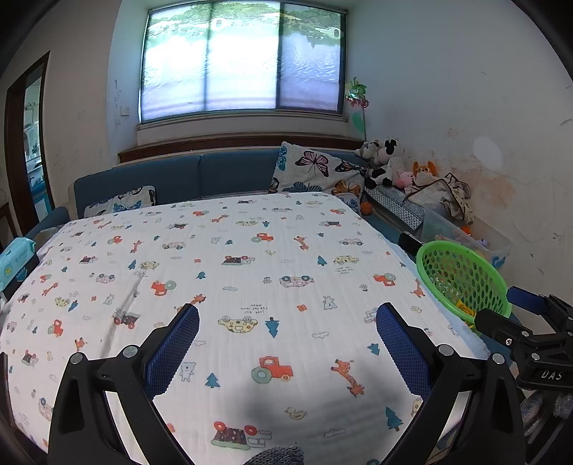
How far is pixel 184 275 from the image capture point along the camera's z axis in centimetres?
34.0

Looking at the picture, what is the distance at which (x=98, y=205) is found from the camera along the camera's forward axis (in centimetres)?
103.4

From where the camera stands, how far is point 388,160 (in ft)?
4.147

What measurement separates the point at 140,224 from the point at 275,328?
465mm

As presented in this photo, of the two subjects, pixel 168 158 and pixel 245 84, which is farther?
pixel 245 84

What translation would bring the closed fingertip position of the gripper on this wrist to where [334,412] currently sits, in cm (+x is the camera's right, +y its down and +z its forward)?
(4.8, 13.3, 3.8)

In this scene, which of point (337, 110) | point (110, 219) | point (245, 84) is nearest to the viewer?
point (110, 219)

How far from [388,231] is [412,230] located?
0.561 feet

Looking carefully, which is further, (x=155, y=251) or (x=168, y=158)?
(x=168, y=158)

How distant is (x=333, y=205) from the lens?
2.052 feet

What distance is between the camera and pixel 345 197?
1277mm

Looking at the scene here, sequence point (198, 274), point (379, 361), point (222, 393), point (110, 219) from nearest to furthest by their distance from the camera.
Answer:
point (222, 393) < point (379, 361) < point (198, 274) < point (110, 219)

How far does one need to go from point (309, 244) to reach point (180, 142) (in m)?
1.464

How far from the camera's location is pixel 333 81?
175.9 centimetres

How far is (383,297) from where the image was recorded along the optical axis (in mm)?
313

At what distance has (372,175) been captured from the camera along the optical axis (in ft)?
4.540

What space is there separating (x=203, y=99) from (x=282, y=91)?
746mm

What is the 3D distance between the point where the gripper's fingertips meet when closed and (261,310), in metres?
0.172

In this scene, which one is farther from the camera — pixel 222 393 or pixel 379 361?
pixel 379 361

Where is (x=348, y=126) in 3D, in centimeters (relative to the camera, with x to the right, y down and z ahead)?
(62.7, -117.8, 193.5)

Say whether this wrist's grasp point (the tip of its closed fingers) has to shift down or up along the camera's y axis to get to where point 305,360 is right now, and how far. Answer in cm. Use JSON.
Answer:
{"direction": "down", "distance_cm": 9.8}

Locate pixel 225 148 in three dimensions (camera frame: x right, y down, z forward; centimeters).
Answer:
(-42.5, -67.2, 142.2)

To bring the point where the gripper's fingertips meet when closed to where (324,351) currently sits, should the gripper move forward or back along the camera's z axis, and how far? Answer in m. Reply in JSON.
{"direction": "forward", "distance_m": 0.104}

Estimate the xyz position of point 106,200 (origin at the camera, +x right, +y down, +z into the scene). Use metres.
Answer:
(-1.162, -0.277, 1.058)

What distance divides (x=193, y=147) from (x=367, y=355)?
5.437ft

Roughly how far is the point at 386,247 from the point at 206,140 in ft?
4.876

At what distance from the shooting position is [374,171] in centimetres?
137.9
